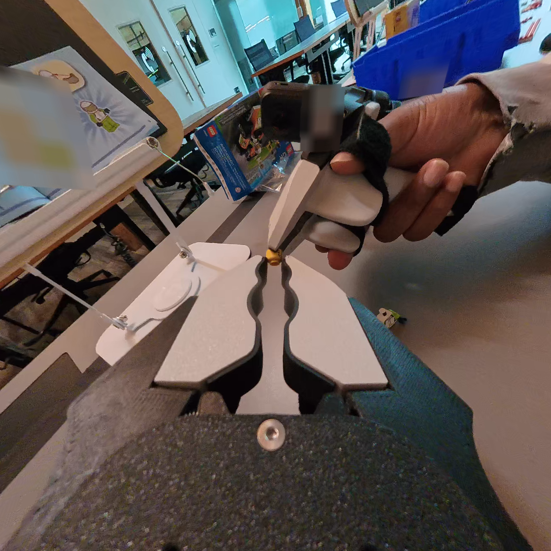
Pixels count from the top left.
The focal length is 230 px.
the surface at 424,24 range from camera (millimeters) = 572
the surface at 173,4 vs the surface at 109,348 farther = surface at 173,4
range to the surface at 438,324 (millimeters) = 181
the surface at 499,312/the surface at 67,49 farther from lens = surface at 67,49
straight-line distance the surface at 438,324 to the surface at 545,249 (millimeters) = 109
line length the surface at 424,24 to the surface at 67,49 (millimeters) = 777
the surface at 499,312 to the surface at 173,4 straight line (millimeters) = 6570
